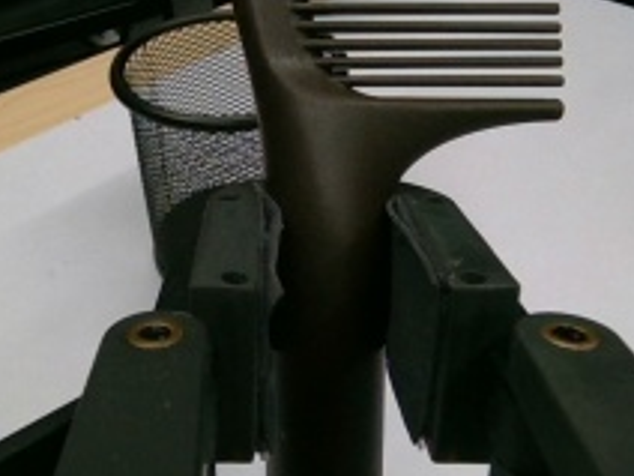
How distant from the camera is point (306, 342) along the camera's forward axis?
9.8 centimetres

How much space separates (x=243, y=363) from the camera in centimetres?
7.7

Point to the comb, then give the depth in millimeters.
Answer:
(351, 133), 96 millimeters

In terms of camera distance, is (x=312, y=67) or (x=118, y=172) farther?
(x=118, y=172)

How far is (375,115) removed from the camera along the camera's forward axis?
0.096 metres

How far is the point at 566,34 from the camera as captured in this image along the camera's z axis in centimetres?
49.6

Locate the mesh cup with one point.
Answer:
(192, 118)

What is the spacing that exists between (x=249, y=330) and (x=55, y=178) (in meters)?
0.302

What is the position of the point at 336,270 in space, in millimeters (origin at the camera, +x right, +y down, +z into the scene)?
(3, 5, 97)

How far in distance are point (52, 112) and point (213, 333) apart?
40.2 cm

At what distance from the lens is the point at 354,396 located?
3.94 inches

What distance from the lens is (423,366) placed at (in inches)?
3.29

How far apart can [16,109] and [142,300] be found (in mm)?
230

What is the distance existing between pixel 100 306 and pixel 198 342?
223 mm

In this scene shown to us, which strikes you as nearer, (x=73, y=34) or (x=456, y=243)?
(x=456, y=243)

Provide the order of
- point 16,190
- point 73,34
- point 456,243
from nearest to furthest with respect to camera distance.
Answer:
point 456,243 → point 16,190 → point 73,34

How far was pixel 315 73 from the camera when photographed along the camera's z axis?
97mm

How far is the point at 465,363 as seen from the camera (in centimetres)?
7.9

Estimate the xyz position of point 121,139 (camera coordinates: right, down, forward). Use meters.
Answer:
(-0.115, -0.058, 0.371)
